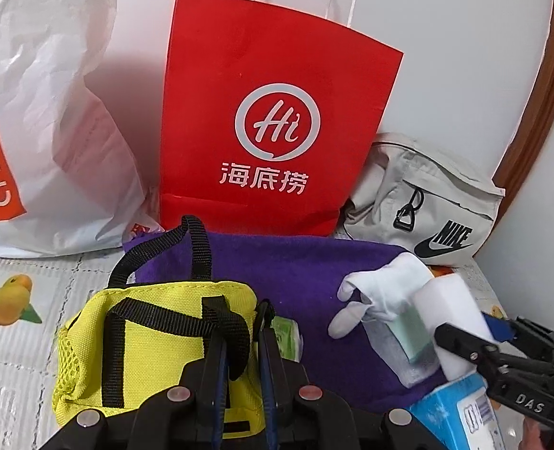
Looking at the spot at [251, 90] and the yellow bag at [156, 351], what sits nearer the lens is the yellow bag at [156, 351].
In the depth comparison of the spot at [397, 340] and the spot at [8, 363], the closer one is the spot at [8, 363].
The spot at [385, 218] lies at roughly 39.5 centimetres from the camera.
Along the camera's viewing axis, the spot at [63, 177] is 18.7 centimetres out.
